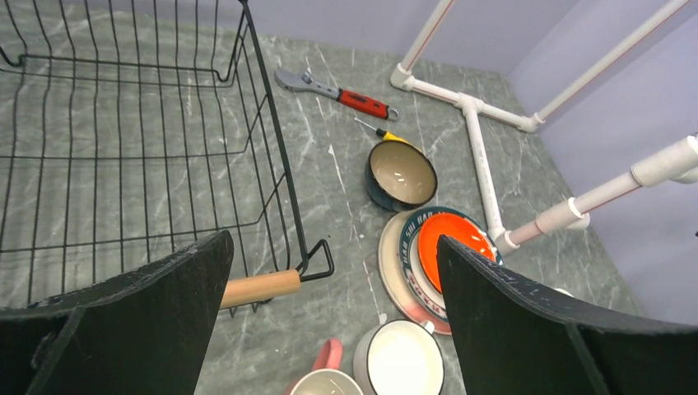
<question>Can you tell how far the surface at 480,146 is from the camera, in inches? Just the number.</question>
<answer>29.4</answer>
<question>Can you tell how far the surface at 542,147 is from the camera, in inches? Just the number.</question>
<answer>35.0</answer>
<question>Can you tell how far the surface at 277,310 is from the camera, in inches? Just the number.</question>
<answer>17.9</answer>
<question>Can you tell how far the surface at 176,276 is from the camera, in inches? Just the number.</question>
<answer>4.0</answer>
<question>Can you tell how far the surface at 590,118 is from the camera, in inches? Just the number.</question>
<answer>32.0</answer>
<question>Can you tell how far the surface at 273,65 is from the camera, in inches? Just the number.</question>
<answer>26.3</answer>
